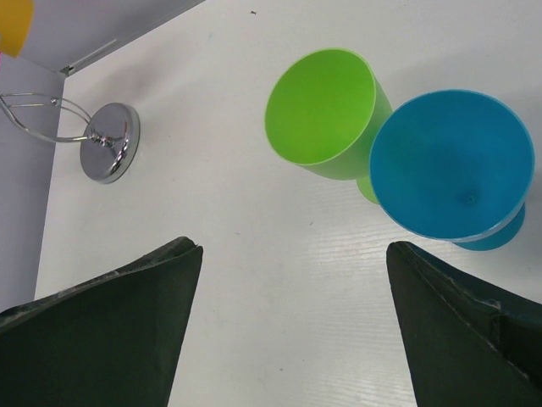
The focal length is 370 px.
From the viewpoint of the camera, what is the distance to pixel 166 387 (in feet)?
0.380

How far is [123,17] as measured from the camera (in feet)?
2.316

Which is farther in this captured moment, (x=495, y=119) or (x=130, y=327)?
(x=495, y=119)

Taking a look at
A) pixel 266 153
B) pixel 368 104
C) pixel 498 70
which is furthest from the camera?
pixel 266 153

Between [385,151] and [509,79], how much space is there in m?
0.201

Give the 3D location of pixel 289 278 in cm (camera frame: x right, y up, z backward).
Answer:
(2.1, -8.6, -41.8)

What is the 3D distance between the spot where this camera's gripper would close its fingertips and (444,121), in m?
0.138

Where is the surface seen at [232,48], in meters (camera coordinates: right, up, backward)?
(-0.057, 0.230, -0.547)

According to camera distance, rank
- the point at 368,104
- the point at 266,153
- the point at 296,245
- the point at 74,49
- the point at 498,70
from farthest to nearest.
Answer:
the point at 74,49 > the point at 266,153 > the point at 296,245 > the point at 498,70 > the point at 368,104

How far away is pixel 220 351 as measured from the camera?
45.5 centimetres

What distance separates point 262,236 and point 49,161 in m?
0.645

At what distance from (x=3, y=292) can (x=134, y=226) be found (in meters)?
0.363

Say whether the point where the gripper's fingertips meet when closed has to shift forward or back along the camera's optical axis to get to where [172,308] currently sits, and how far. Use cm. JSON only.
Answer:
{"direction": "back", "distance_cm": 3.1}

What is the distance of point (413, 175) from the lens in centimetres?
24.6

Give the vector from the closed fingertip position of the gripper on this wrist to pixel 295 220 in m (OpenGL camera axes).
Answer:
(0.020, -0.003, -0.278)

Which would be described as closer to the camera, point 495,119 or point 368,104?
point 495,119

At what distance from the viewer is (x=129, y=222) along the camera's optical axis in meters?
0.606

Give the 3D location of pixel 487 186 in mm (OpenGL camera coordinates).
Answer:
(161, 12, -260)

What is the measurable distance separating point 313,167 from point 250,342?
0.275 m

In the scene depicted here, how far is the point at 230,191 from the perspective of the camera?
0.494 metres

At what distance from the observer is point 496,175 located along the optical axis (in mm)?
249

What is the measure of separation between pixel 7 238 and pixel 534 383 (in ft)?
2.975

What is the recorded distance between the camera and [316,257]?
1.322ft

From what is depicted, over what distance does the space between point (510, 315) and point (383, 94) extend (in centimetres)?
18.8

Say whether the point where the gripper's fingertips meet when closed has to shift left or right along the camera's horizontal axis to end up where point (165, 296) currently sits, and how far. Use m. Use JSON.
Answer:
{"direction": "left", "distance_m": 0.041}

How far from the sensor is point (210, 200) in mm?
513
